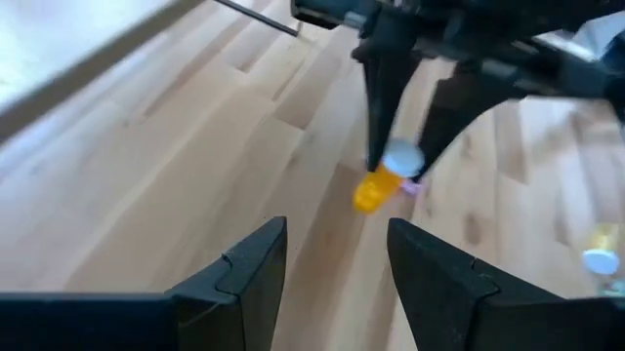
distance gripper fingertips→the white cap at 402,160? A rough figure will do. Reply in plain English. Straight-line range from the fingertips to the white cap at 402,160: 11 centimetres.
